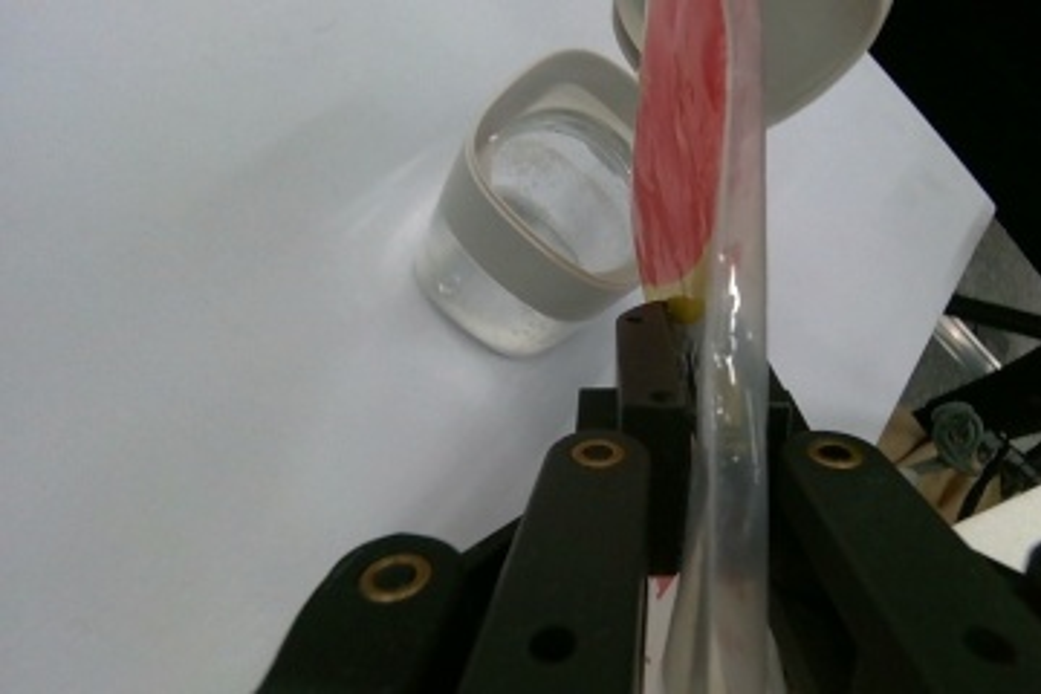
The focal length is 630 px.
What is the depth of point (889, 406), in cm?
37.3
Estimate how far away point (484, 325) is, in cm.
25.9
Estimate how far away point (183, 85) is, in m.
0.248
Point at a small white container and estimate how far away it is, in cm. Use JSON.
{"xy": [524, 267], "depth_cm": 19.6}
